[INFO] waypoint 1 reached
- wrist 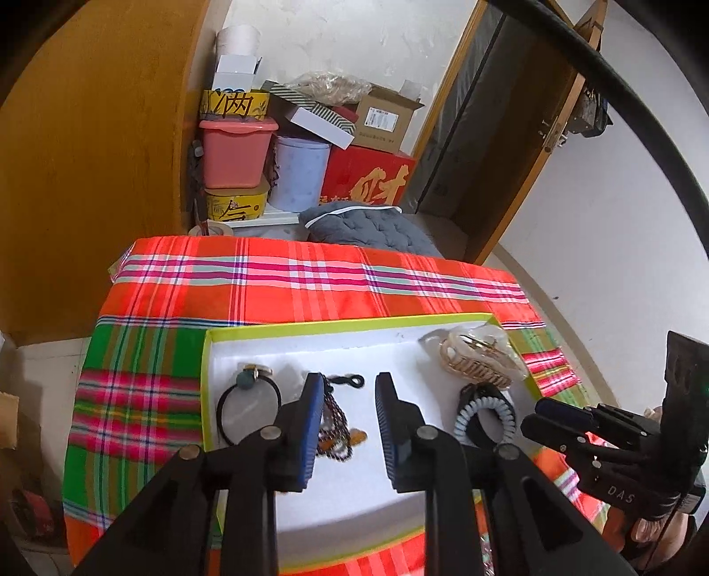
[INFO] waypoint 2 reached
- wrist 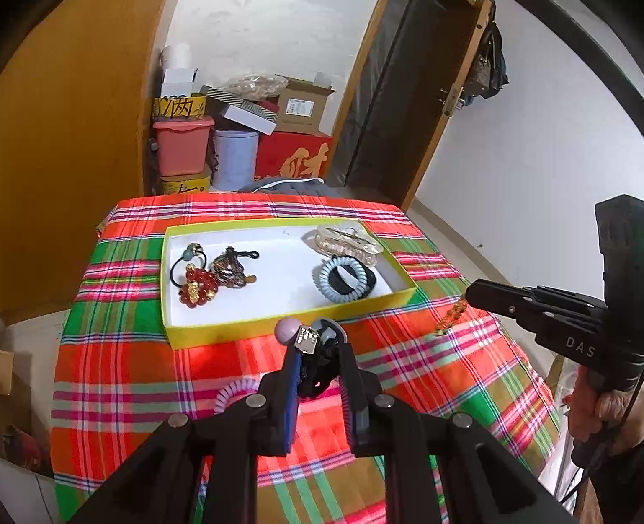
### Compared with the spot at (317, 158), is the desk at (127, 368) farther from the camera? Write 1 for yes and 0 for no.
0

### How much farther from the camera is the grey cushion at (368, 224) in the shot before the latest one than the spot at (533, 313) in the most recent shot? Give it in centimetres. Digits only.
70.5

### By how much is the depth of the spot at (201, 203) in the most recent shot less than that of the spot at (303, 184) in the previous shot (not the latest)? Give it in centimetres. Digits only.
45.0

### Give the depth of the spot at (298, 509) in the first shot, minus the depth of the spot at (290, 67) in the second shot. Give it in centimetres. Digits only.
-85.2

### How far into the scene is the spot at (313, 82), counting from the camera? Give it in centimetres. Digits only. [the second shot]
97.4

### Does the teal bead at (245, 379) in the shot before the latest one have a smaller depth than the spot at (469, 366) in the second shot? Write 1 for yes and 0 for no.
1

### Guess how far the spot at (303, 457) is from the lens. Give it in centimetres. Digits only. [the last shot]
15.3

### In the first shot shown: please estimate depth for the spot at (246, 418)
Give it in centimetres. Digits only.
16.0

